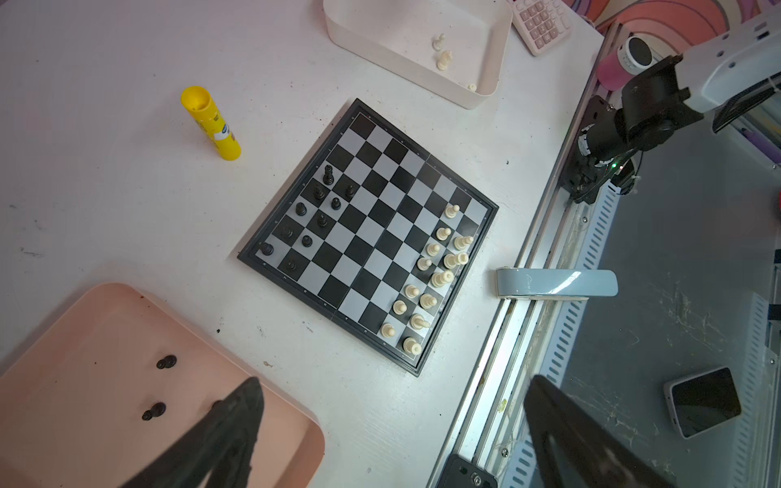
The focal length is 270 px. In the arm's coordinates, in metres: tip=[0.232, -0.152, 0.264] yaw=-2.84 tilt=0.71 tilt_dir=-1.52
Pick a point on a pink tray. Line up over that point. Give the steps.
Pink tray: pixel (79, 388)
Spot straight below the gripper: (346, 332)
Gap right in the picture ~ -0.258 m
Gap up in the picture ~ -0.045 m
Picture right, in the arm's axes = (cos(yaw), sin(yaw)) = (cos(-2.84), sin(-2.84)) = (-0.955, -0.297)
Picture up, in the arm's axes = (-sin(yaw), cos(yaw)) = (0.297, -0.955)
Move = gap right * picture right + gap up * picture up = -0.258 * (-0.955, -0.297) + (-0.045) * (0.297, -0.955) = (0.233, 0.120) m
Target = tip + move = (0.232, -0.152) + (0.233, 0.120) = (0.465, -0.032) m
Length of the move = sqrt(0.233**2 + 0.120**2) = 0.262 m
Already lined up (within 0.02 m)? 0.262 >= 0.02, so no
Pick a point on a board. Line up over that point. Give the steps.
Board: pixel (348, 275)
Spot straight below the gripper: (346, 332)
Gap right in the picture ~ -0.001 m
Gap up in the picture ~ 0.062 m
Picture right, in the arm's axes = (cos(yaw), sin(yaw)) = (cos(-2.84), sin(-2.84)) = (-0.955, -0.297)
Picture up, in the arm's axes = (-sin(yaw), cos(yaw)) = (0.297, -0.955)
Move = gap right * picture right + gap up * picture up = -0.001 * (-0.955, -0.297) + 0.062 * (0.297, -0.955) = (0.019, -0.059) m
Target = tip + move = (0.232, -0.152) + (0.019, -0.059) = (0.251, -0.211) m
Length of the move = sqrt(0.019**2 + (-0.059)**2) = 0.062 m
Already lined up (within 0.02 m)? 0.062 >= 0.02, so no
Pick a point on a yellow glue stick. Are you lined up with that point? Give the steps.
Yellow glue stick: pixel (199, 104)
Spot straight below the gripper: (346, 332)
Gap right in the picture ~ -0.150 m
Gap up in the picture ~ 0.204 m
Picture right, in the arm's axes = (cos(yaw), sin(yaw)) = (cos(-2.84), sin(-2.84)) = (-0.955, -0.297)
Picture up, in the arm's axes = (-sin(yaw), cos(yaw)) = (0.297, -0.955)
Move = gap right * picture right + gap up * picture up = -0.150 * (-0.955, -0.297) + 0.204 * (0.297, -0.955) = (0.204, -0.150) m
Target = tip + move = (0.232, -0.152) + (0.204, -0.150) = (0.436, -0.302) m
Length of the move = sqrt(0.204**2 + (-0.150)**2) = 0.253 m
Lined up (within 0.02 m)? 0.253 >= 0.02, so no
